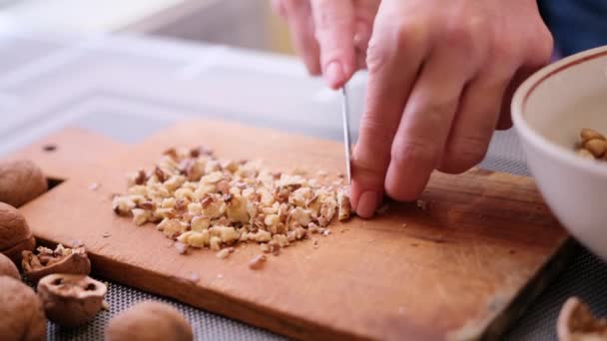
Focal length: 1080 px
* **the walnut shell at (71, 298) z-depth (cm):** 47
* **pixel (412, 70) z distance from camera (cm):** 49
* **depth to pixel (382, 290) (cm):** 47
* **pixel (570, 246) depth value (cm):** 50
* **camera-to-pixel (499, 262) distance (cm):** 48
